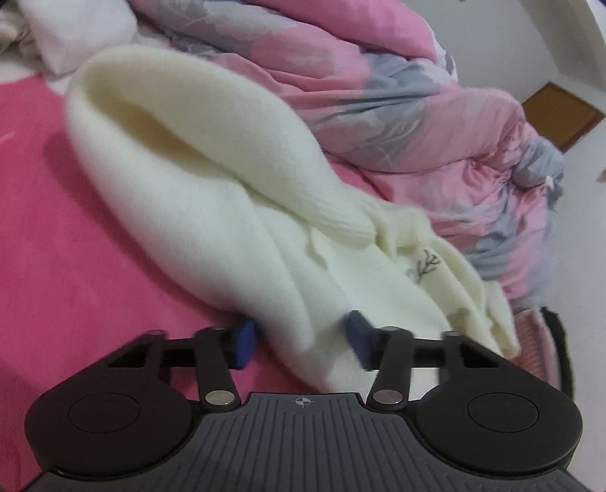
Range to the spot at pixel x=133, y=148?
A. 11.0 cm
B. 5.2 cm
A
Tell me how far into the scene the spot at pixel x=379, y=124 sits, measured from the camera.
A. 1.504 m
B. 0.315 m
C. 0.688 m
B
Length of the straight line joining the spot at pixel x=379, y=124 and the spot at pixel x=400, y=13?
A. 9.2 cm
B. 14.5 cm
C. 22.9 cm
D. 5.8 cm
C
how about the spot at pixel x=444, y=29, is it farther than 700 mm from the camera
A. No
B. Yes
B
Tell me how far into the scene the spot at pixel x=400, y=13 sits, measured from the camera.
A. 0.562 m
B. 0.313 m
B
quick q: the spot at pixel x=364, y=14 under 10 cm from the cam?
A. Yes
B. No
B
